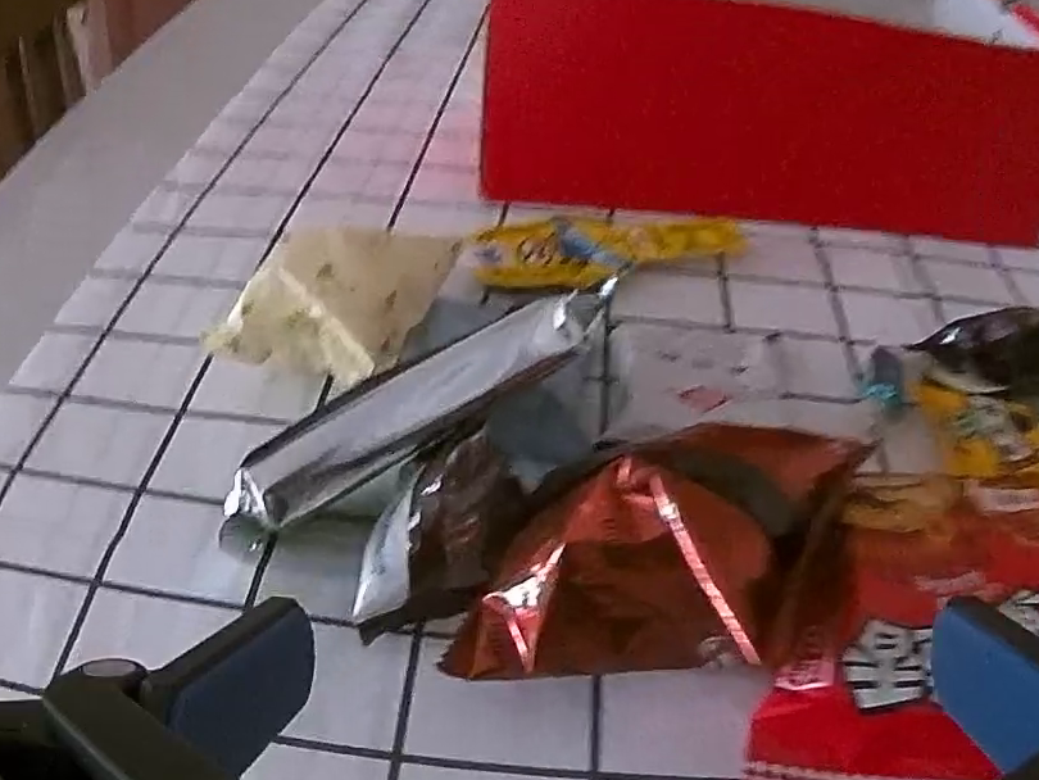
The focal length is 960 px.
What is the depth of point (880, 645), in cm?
21.8
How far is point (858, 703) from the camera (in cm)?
20.9
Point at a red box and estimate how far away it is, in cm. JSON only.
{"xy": [709, 63], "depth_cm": 37.8}
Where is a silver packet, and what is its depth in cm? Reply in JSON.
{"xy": [375, 427], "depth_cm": 23.4}
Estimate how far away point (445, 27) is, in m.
0.611
